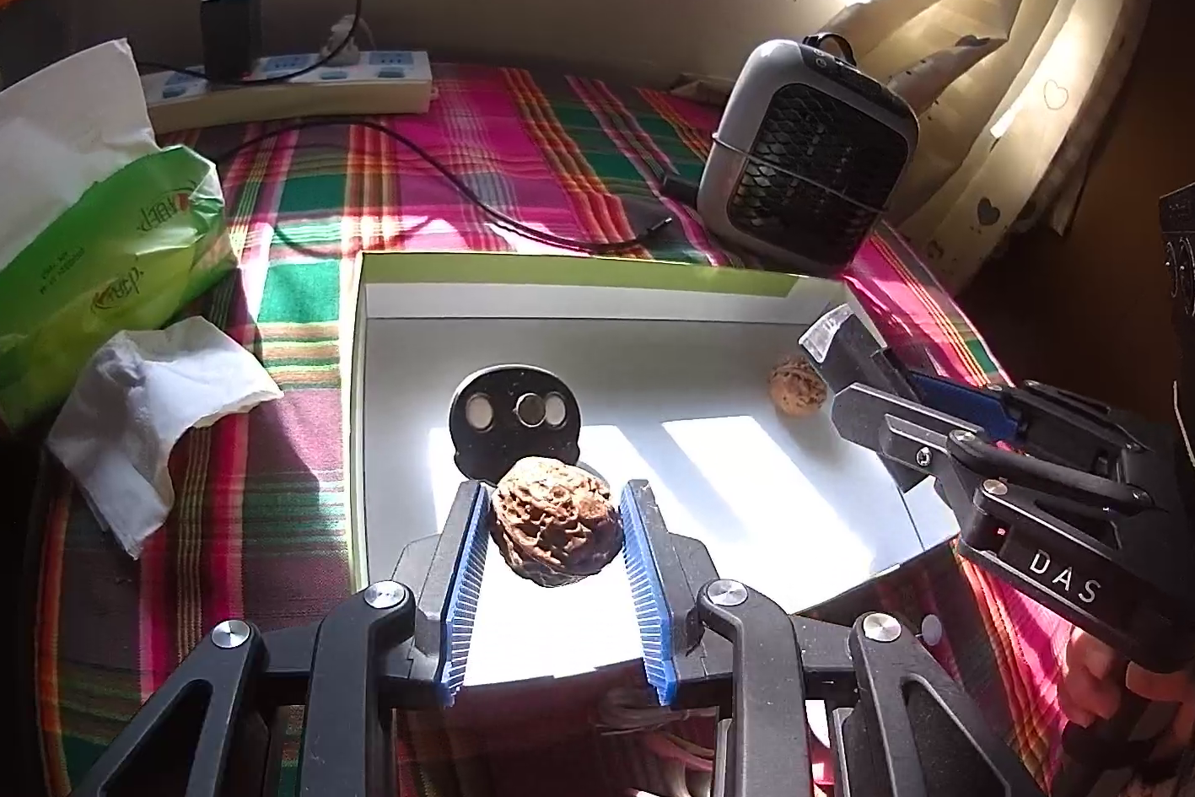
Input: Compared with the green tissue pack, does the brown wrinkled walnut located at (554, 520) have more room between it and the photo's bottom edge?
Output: no
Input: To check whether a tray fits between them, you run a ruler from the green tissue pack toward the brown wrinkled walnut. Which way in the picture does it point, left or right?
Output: right
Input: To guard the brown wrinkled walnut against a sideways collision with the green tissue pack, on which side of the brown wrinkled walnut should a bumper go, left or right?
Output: left
